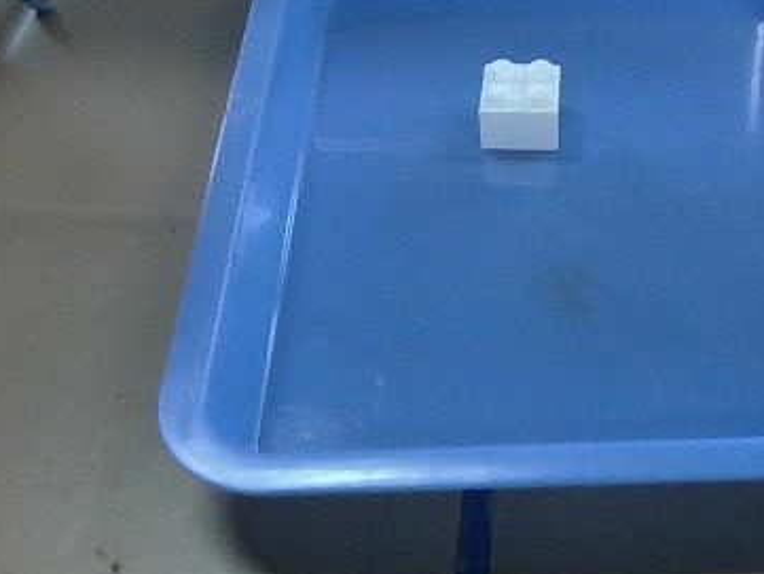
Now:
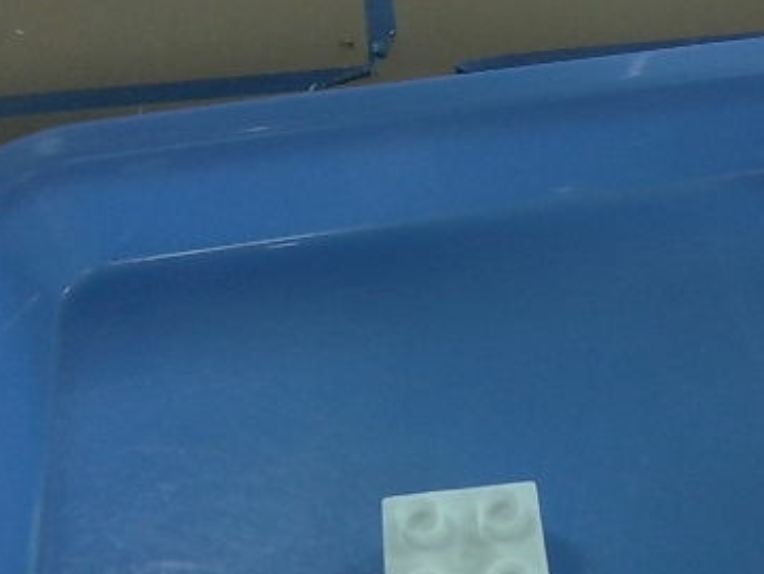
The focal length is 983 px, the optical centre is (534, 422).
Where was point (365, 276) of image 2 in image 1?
out of view
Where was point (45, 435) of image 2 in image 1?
[322, 44]
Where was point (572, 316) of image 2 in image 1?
[601, 25]
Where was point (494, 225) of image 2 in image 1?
out of view
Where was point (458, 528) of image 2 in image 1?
[519, 77]
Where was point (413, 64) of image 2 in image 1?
out of view
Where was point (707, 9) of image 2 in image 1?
out of view
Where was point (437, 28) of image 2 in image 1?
out of view
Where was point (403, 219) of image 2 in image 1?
out of view
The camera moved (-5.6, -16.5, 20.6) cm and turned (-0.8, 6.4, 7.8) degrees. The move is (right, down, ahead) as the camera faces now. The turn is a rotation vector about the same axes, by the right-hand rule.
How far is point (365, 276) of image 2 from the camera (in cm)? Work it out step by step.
Same point in image 1: out of view, so can't triangulate
Depth: about 25.9 cm
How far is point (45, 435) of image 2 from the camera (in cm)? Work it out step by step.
Same point in image 1: (322, 44)
Lens distortion: small
Corrected for the turn = (322, 44) rotated by (0.8, -6.4, -7.8) degrees = (149, 56)
Shift in y = 56 - 435 = -379 px
Pixels from centre = 56 - 422 = -366 px
Depth = (focal length * move down - pixels from centre * move ahead) / shift = (983 * (-16.5) - (-366) * 20.6) / (-379) = (-16219.5 - (-7539.6)) / (-379) = -8679.9 / (-379) = 22.9 cm
